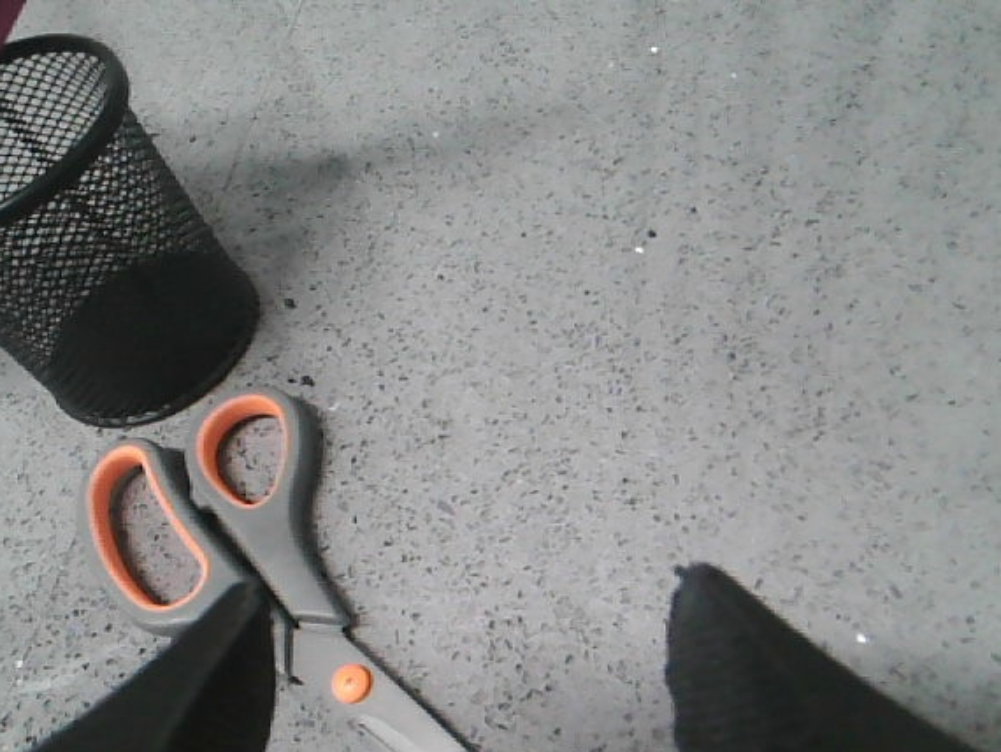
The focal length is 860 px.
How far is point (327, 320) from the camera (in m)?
0.312
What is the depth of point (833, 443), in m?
0.240
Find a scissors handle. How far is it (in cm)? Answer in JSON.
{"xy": [137, 455], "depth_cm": 27.9}
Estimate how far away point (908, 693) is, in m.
0.201
